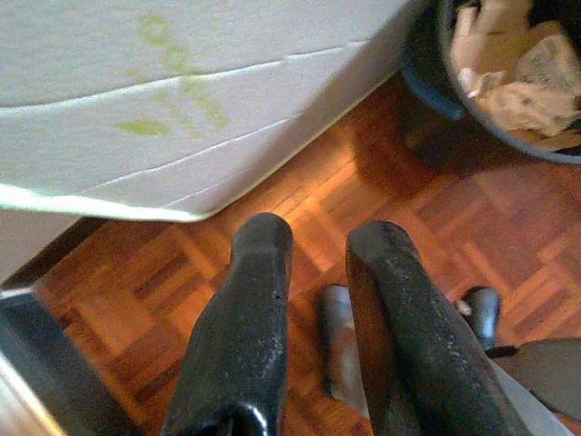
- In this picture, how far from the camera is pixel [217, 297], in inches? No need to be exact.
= 3
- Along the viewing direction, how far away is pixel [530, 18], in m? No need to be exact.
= 0.48
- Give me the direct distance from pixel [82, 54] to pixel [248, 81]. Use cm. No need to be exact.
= 12
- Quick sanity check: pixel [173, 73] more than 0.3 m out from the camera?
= no
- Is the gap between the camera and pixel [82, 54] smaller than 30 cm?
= yes
